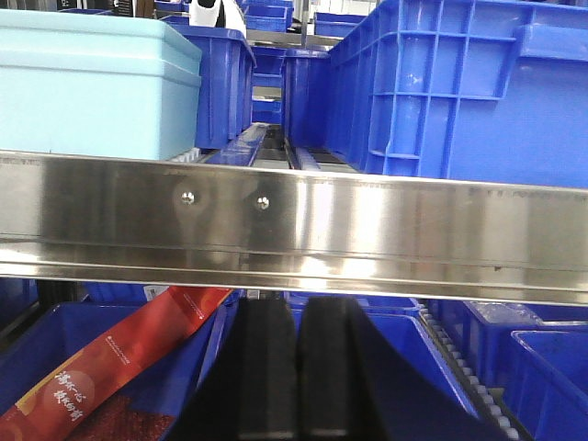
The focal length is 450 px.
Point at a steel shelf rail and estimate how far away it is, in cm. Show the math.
Location: (83, 218)
Opposite edges: (290, 289), (297, 171)
Apparent size = √((297 - 290)² + (289 - 171)²) = 118 px
True size ≈ 9.2 cm
Depth = focal length × true size / apparent size = 450 × 9.2 / 118 = 35.1 cm
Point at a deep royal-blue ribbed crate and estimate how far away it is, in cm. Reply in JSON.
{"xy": [456, 89], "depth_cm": 36.2}
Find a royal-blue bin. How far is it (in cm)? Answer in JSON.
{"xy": [227, 63], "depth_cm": 61.3}
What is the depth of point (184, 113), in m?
0.509
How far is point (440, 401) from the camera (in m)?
0.071
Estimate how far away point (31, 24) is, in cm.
36.6
